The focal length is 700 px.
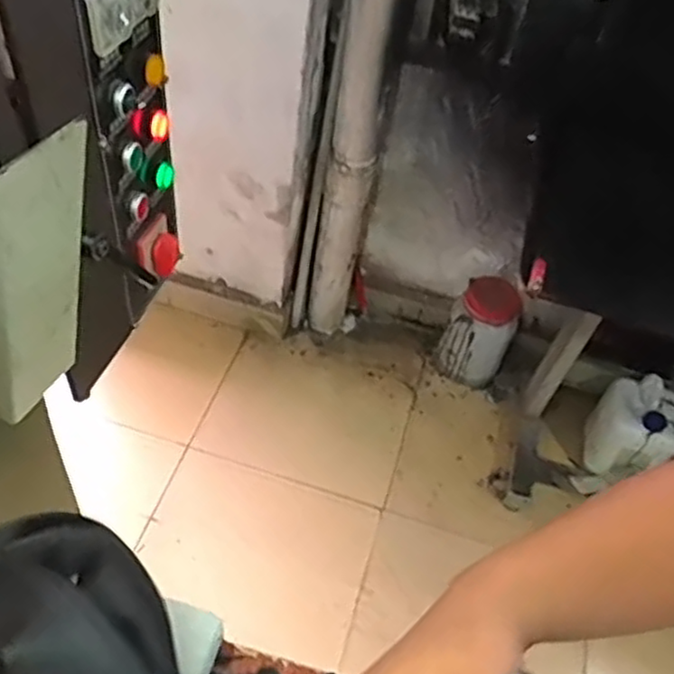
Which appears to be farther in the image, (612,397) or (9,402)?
(612,397)

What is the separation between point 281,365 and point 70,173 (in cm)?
143.1

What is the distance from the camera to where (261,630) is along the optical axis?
1.52 metres

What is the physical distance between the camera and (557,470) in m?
1.77

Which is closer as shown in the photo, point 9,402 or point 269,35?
point 9,402

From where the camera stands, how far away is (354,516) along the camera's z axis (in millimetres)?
1650

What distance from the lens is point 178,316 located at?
2.00 meters

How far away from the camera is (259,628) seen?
1521mm

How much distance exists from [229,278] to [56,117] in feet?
4.36

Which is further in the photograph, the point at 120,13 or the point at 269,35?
the point at 269,35

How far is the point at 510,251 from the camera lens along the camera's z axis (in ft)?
5.99

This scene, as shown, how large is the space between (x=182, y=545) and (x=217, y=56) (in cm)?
104.1

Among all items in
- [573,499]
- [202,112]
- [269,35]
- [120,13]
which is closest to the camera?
[120,13]

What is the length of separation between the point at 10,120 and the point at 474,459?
147.6 cm

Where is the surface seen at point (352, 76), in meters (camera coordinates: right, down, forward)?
(0.032, -0.531, 1.433)

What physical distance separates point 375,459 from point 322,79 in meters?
0.90

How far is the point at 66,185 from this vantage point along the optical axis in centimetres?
49.0

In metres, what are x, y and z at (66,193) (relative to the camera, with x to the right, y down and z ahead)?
(-0.191, -0.101, 0.497)

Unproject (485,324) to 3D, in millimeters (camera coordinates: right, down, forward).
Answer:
(380, -31, 1800)

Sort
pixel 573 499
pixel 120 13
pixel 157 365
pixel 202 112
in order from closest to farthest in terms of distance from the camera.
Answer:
pixel 120 13 → pixel 202 112 → pixel 573 499 → pixel 157 365

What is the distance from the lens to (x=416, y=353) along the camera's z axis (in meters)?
1.99

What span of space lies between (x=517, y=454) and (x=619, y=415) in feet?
0.86

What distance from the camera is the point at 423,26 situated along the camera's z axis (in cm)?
140.6
